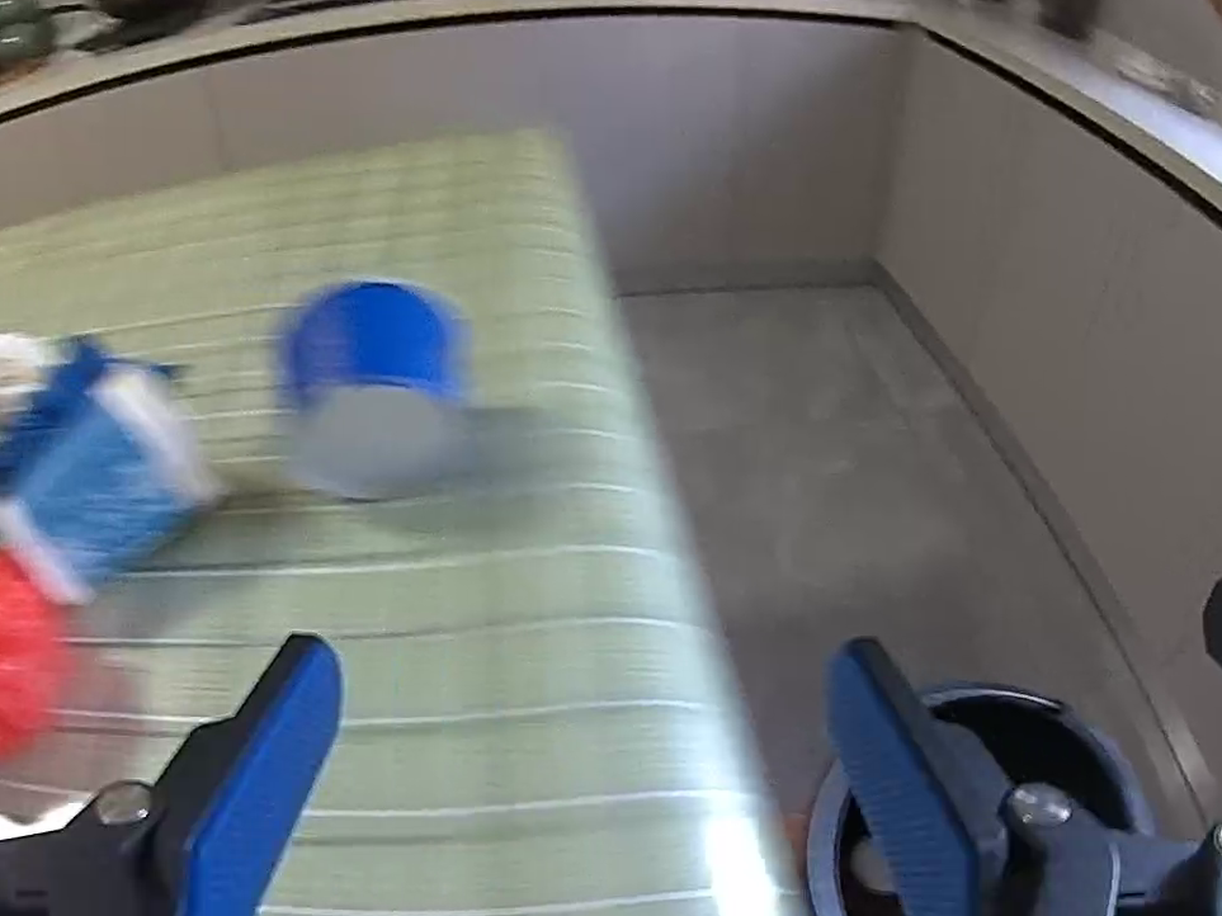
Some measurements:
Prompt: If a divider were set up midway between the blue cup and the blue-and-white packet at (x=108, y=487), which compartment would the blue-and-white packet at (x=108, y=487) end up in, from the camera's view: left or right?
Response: Left

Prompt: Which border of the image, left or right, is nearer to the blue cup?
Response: Left

